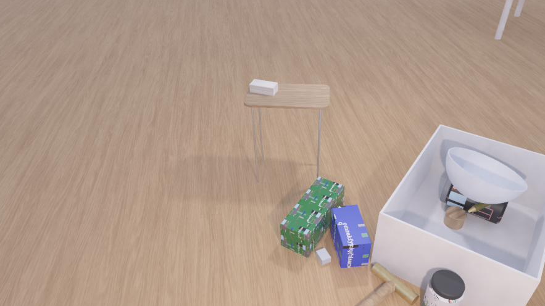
**What distance is the cylinder seen at (455, 218) from the camera at? Answer in a sentence.**
From where the picture was taken, the cylinder seen at (455, 218) is about 1002 mm away.

**Looking at this photo, what's the depth of the box seen at (311, 216)? Answer in a sentence.**
Measured from the camera, the box seen at (311, 216) is 973 mm away.

**In terms of distance to the camera, which is greater: pixel (343, 188) or pixel (2, 137)? Answer in a sentence.**
Of the two, pixel (343, 188) and pixel (2, 137), the farther is pixel (2, 137).

**How much further away from here is pixel (43, 42) than the block seen at (263, 87)? Answer in a sentence.**
The camera's distance to pixel (43, 42) is greater than its distance to the block seen at (263, 87) by 1107 mm.

